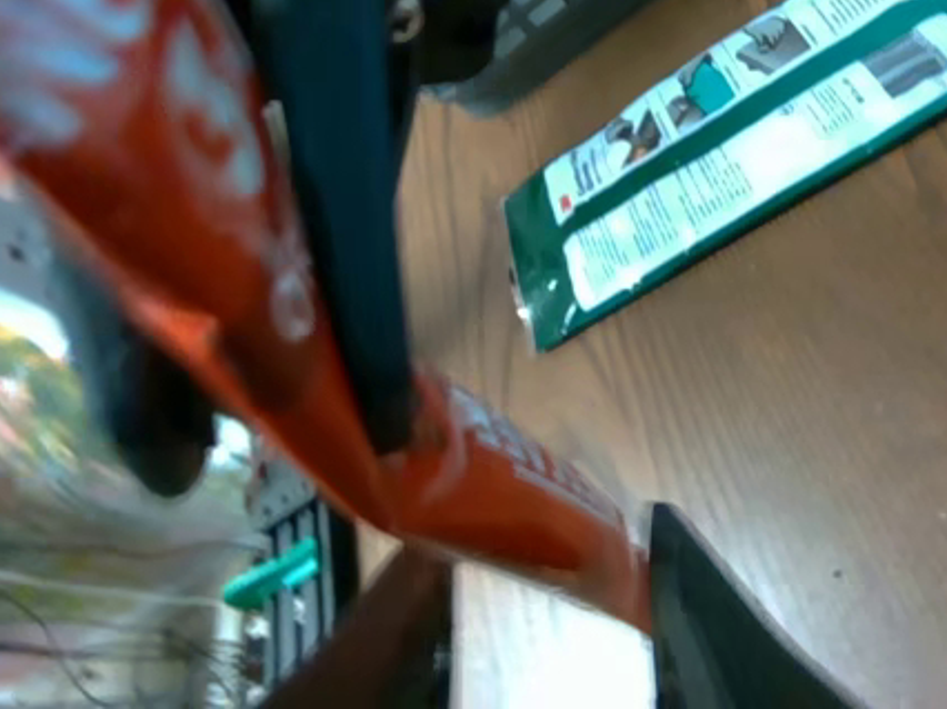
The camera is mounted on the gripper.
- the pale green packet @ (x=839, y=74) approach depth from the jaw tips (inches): 12.9
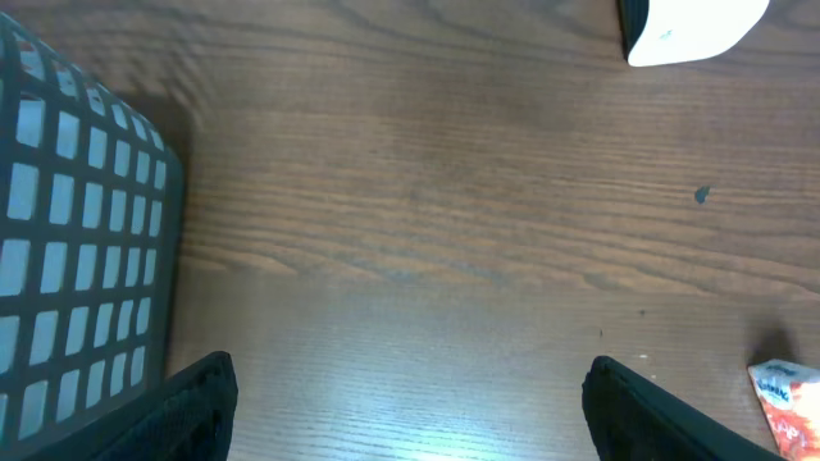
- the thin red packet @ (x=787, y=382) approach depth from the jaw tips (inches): 5.8
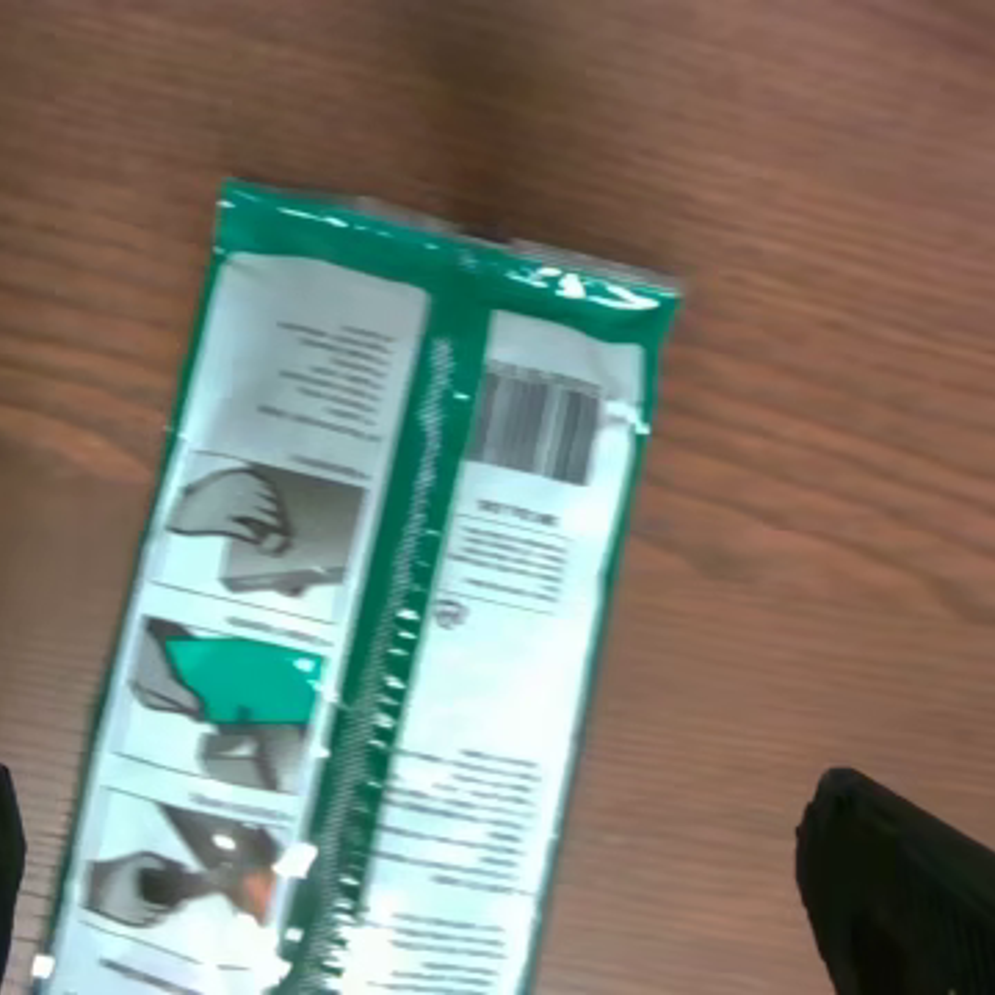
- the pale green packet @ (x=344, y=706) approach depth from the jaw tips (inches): 5.0
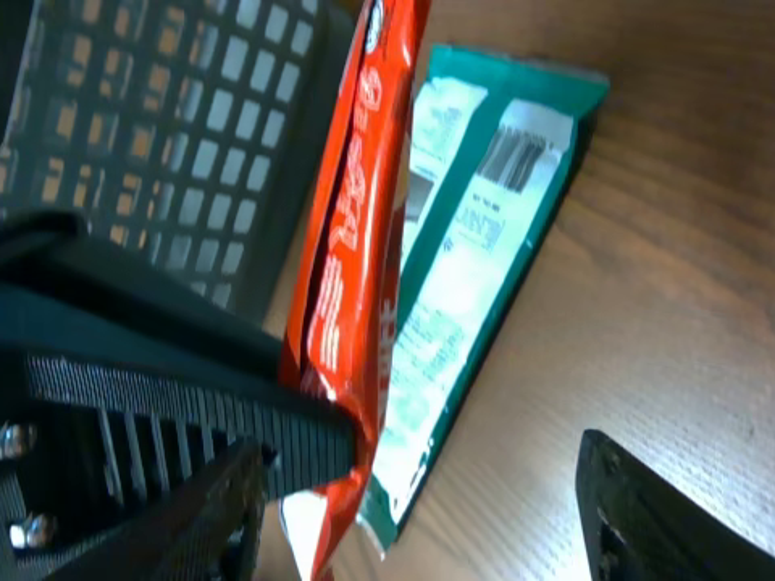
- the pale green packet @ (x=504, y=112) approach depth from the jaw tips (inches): 9.2
